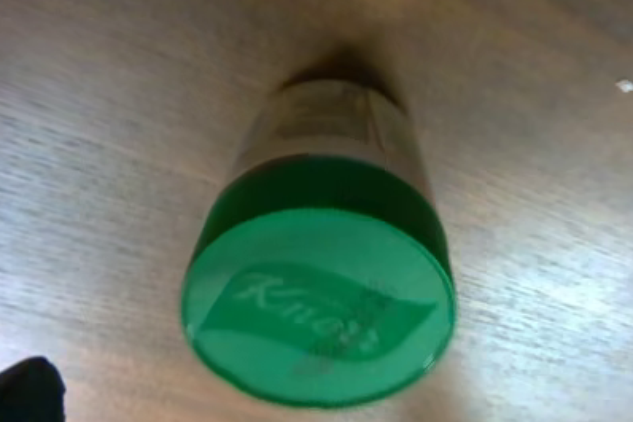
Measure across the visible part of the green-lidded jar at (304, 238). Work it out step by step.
Real span ≈ 6.1 cm
Endpoints: (220, 196), (455, 313)
Apparent span = √((455 − 220)² + (313 − 196)²) = 263 px
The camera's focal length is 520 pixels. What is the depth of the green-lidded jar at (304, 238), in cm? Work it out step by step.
Depth = focal length × real span ÷ apparent span = 520 × 6.1 ÷ 263 = 12.1 cm
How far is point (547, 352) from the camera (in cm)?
25.5
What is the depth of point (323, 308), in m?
0.120
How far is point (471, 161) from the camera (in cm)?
19.6
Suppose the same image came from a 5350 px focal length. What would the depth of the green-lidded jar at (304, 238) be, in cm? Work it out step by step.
Depth = focal length × real span ÷ apparent span = 5350 × 6.1 ÷ 263 = 124.1 cm
